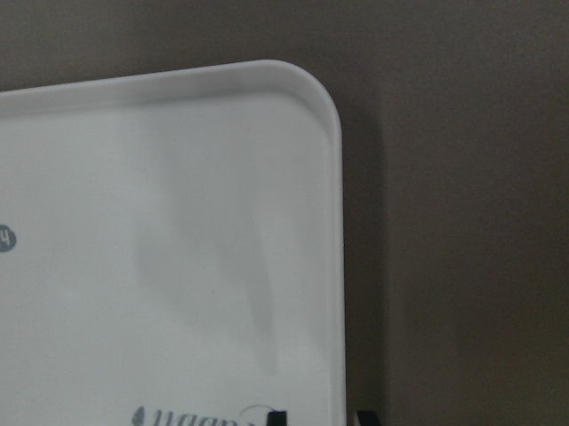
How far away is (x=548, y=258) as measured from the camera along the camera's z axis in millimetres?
161

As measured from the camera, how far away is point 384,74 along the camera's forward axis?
0.175 metres

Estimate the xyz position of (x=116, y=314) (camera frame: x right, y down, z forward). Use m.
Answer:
(-0.084, 0.051, 0.203)

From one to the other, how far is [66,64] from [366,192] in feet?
0.569

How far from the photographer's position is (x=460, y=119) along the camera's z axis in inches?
6.59

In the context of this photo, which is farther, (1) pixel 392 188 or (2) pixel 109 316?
(2) pixel 109 316

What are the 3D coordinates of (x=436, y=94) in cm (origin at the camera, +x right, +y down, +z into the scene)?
(6.2, -4.8, 16.9)

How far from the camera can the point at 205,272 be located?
19.4 cm

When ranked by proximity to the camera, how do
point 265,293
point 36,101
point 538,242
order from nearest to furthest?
point 538,242 → point 265,293 → point 36,101

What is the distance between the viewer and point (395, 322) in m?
0.179

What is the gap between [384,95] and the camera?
0.175 metres

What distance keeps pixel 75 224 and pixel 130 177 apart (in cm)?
3.9

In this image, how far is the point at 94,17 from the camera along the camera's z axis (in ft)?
0.700

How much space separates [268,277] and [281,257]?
0.44 inches

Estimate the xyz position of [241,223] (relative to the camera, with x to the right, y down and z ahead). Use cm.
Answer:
(-2.0, 0.5, 19.0)

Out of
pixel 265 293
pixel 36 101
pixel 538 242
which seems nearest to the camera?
pixel 538 242

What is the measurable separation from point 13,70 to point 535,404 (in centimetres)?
30.6

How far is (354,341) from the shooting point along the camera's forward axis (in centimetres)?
18.4

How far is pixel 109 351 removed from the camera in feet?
0.670

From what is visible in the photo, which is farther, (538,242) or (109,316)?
(109,316)

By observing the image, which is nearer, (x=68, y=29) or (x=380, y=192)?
(x=380, y=192)

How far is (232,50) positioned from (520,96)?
0.125m

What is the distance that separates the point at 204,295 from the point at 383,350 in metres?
0.085
